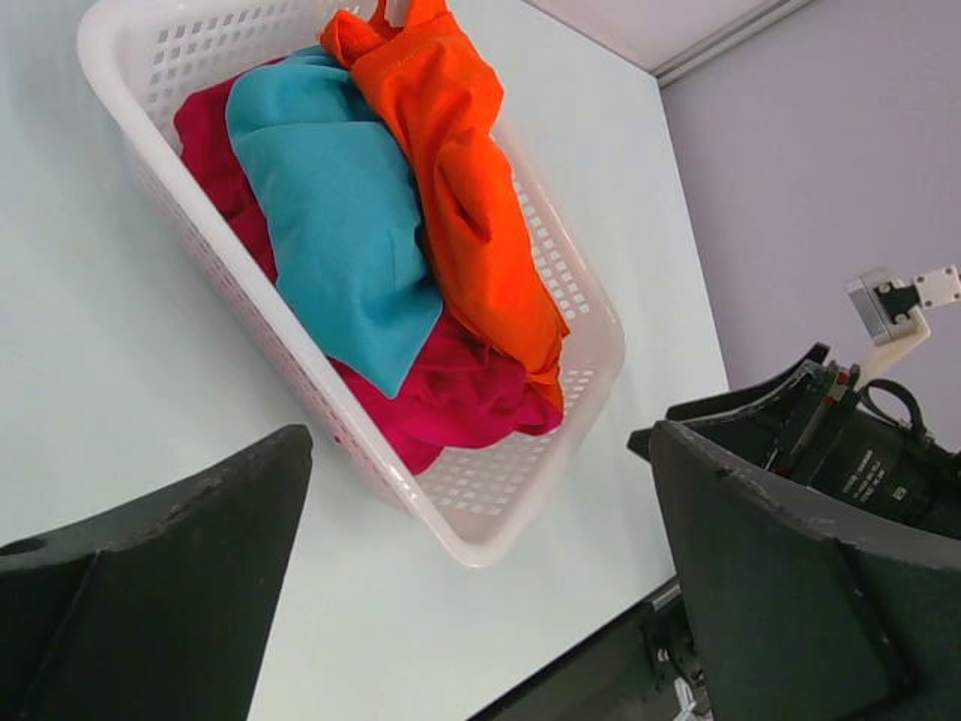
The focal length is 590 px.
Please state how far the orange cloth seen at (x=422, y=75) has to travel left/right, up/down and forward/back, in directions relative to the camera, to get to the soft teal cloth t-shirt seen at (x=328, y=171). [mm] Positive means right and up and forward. -46, -63, -27
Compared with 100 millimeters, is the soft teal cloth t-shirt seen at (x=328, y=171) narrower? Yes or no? yes
